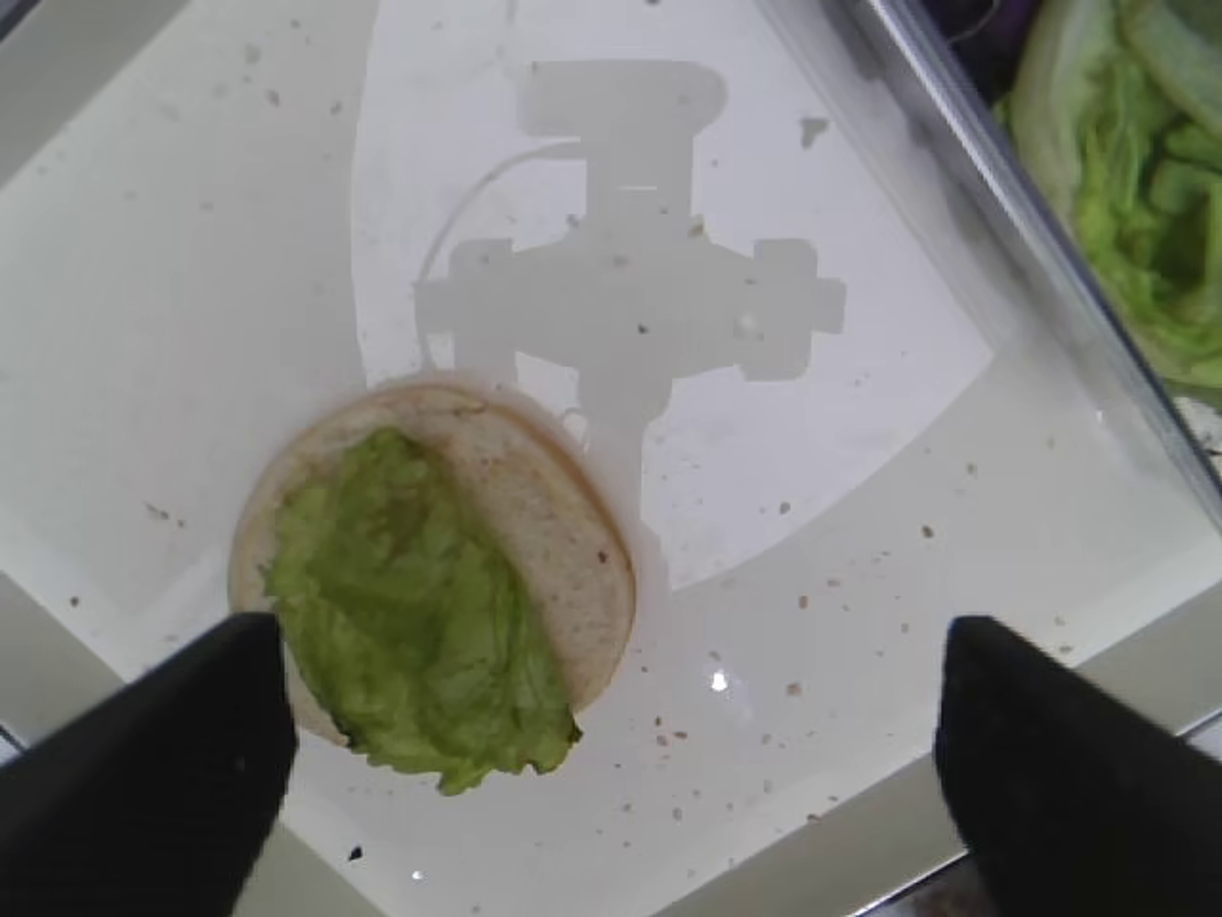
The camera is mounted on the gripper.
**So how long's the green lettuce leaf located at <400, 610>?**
0.076 m

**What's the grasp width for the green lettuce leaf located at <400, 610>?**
0.051 m

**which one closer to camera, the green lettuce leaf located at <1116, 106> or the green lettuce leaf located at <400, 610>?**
the green lettuce leaf located at <1116, 106>

